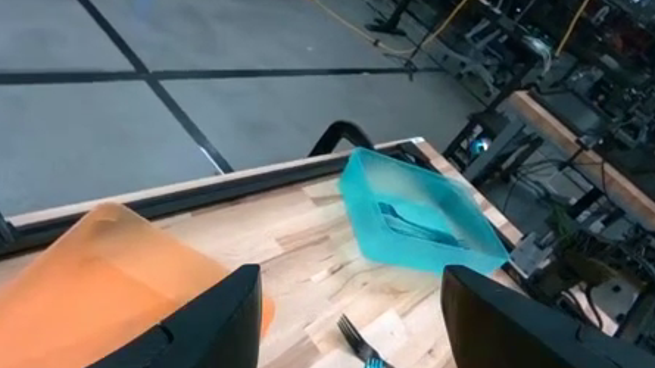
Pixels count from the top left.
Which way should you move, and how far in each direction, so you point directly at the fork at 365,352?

Right by 5.1 cm and down by 28.0 cm.

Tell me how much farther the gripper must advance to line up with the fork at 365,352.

34.4 cm.

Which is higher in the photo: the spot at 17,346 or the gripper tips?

The gripper tips.

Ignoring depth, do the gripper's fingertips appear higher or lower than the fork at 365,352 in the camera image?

Higher.

